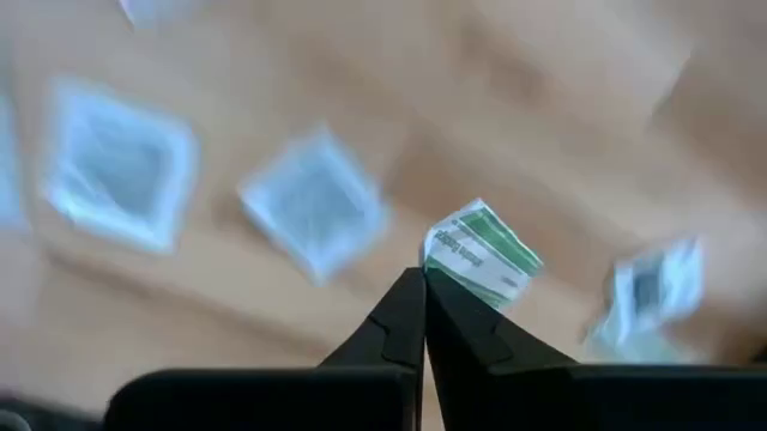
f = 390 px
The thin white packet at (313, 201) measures 5.5 cm across.
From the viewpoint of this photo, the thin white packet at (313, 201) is 18.4 cm away.
